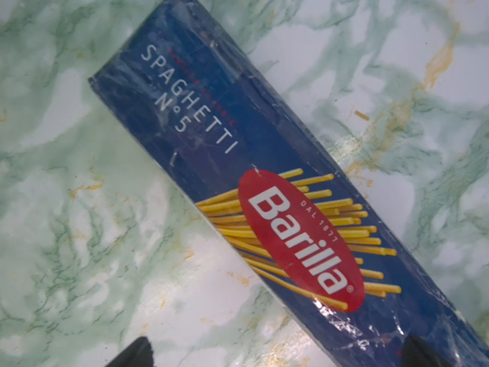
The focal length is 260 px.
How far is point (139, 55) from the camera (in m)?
0.13
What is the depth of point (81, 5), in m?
0.17
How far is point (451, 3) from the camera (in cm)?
14.8
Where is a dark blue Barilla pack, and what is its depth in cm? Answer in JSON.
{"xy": [285, 202], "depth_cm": 12.4}
